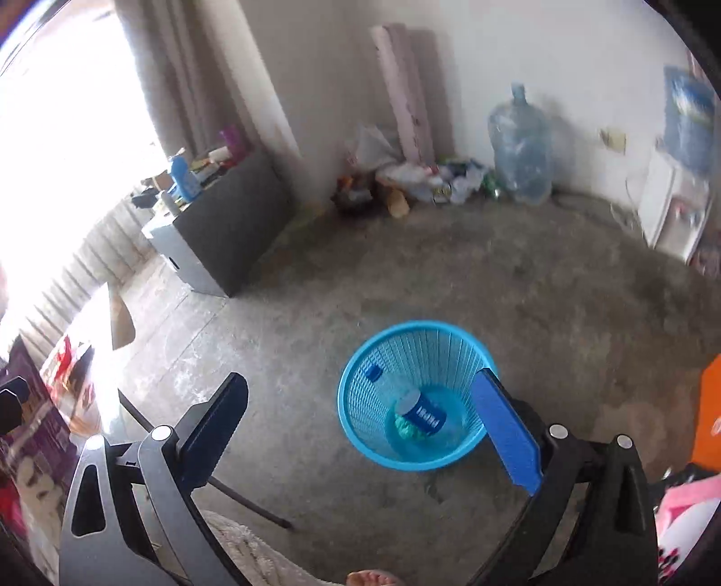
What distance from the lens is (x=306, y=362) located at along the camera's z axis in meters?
0.751

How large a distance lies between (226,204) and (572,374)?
125.6 centimetres

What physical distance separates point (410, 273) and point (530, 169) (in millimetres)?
713

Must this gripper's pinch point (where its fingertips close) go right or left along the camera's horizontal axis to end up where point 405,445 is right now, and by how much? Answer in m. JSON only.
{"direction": "right", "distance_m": 0.091}

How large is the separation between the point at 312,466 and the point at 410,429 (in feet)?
0.823

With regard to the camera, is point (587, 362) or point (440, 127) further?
point (440, 127)

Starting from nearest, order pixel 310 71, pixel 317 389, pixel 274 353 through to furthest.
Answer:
pixel 317 389 → pixel 274 353 → pixel 310 71

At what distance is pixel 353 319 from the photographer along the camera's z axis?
0.807 meters

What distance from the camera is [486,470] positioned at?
436mm

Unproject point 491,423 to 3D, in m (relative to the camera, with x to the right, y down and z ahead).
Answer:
(0.050, 0.047, 0.088)

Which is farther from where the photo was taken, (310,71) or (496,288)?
(310,71)

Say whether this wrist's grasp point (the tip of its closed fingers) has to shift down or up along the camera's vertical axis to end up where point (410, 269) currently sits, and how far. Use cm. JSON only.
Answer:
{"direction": "up", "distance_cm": 12.7}

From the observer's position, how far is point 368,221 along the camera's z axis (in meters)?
1.134

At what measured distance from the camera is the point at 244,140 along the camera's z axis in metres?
1.090

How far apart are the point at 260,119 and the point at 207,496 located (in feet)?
4.611

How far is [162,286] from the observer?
1.356 metres

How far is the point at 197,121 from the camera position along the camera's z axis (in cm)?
102.2

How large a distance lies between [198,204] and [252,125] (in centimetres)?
50.7

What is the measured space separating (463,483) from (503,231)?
81.5cm

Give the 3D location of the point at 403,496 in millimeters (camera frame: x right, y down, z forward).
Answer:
(91, 402, 456)

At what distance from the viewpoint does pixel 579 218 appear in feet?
2.694

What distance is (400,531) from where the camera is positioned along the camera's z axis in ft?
1.322

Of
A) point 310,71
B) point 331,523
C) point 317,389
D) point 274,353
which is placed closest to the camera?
point 331,523

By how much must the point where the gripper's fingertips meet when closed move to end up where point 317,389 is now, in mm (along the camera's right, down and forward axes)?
(-108, 199, 557)

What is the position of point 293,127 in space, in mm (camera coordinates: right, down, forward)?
(-297, -775, 1071)

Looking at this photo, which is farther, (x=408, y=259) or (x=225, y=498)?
(x=408, y=259)

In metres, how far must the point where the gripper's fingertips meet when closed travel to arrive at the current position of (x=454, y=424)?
0.469
